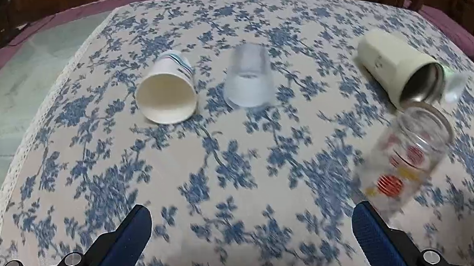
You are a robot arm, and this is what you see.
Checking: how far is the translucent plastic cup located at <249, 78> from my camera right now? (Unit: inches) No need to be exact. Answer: 11 inches
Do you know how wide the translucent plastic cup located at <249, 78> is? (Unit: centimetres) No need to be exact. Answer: 6 centimetres
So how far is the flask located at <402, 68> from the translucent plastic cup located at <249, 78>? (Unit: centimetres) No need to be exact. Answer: 20 centimetres
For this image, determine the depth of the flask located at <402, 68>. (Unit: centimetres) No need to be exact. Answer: 27 centimetres
